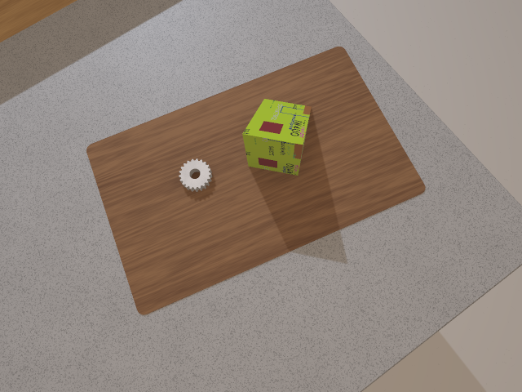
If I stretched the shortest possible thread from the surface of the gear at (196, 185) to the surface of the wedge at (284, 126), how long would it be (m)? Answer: 0.061 m
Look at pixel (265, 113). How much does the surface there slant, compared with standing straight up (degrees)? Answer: 46°
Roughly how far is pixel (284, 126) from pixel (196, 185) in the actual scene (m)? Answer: 0.169 m
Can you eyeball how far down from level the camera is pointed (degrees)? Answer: 73°
